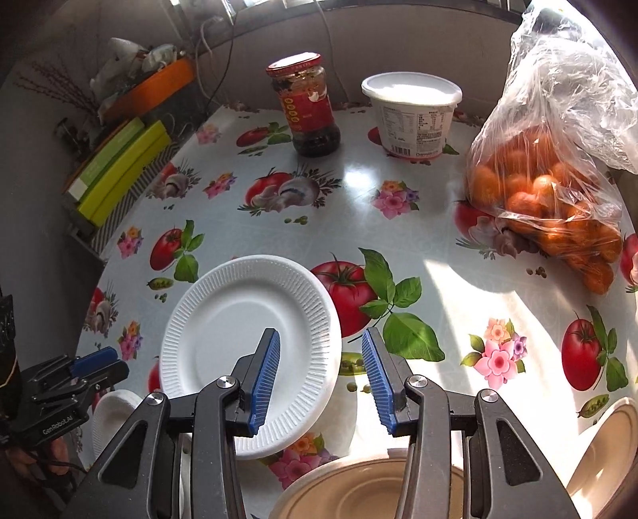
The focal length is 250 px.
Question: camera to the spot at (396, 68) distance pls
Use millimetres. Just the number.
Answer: 318

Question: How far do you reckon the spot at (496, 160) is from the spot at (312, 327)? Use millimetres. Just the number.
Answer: 223

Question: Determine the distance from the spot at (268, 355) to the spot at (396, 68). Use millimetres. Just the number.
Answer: 490

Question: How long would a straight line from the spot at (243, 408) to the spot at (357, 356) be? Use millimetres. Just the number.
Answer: 120

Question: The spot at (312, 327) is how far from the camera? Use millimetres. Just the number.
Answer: 177

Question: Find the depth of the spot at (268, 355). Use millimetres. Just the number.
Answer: 97

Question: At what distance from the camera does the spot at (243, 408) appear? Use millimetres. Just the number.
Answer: 66

